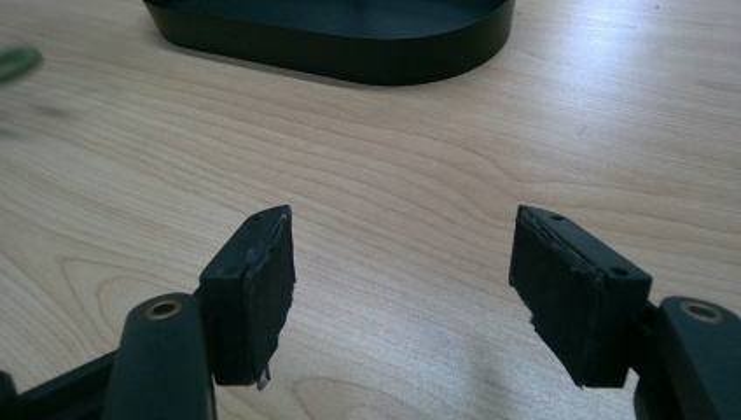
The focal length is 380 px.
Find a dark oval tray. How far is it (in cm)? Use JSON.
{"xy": [364, 41], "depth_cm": 21.3}
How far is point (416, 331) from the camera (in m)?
0.138
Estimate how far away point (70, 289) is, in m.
0.163
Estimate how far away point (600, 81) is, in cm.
21.6
